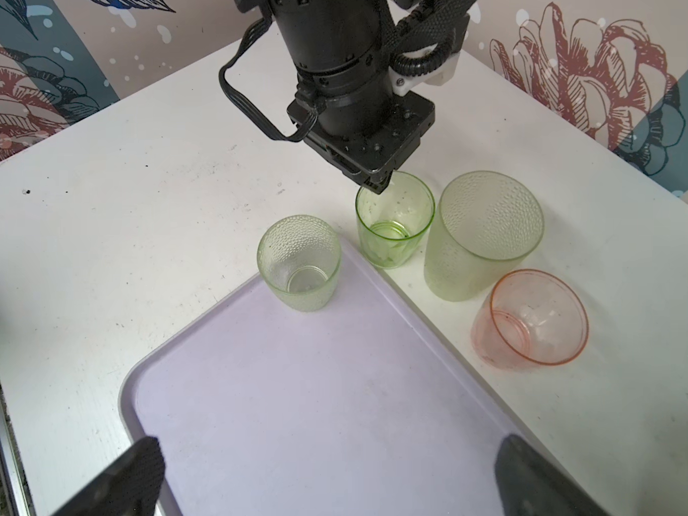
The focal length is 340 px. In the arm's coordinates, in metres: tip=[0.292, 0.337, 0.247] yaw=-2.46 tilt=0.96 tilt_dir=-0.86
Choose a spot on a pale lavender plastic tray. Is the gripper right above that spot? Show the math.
Pale lavender plastic tray: at (329, 432)
Spot straight below the gripper: (340, 453)
Gap right in the image: about -0.009 m
Gap up in the image: about 0.016 m
Image right, in the arm's axes = (cos(yaw), sin(yaw)) = (cos(-2.46), sin(-2.46)) = (-0.777, -0.630)
Image up, in the arm's axes = (-sin(yaw), cos(yaw)) = (0.630, -0.777)
Move = gap right * image right + gap up * image up = -0.009 * (-0.777, -0.630) + 0.016 * (0.630, -0.777) = (0.017, -0.007) m
Target = tip + move = (0.292, 0.337) + (0.017, -0.007) = (0.309, 0.330) m
Length of the move = sqrt(0.017^2 + (-0.007)^2) = 0.018 m
Lined up (within 0.02 m)? 0.018 < 0.02, so yes
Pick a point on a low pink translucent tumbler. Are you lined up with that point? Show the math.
Low pink translucent tumbler: at (531, 324)
Spot straight below the gripper: (340, 453)
Gap right in the image: about 0.187 m
Gap up in the image: about 0.101 m
Image right, in the arm's axes = (cos(yaw), sin(yaw)) = (cos(-2.46), sin(-2.46)) = (-0.777, -0.630)
Image up, in the arm's axes = (-sin(yaw), cos(yaw)) = (0.630, -0.777)
Move = gap right * image right + gap up * image up = 0.187 * (-0.777, -0.630) + 0.101 * (0.630, -0.777) = (-0.082, -0.196) m
Target = tip + move = (0.292, 0.337) + (-0.082, -0.196) = (0.210, 0.141) m
Length of the move = sqrt((-0.082)^2 + (-0.196)^2) = 0.212 m
Lined up (within 0.02 m)? 0.212 >= 0.02, so no
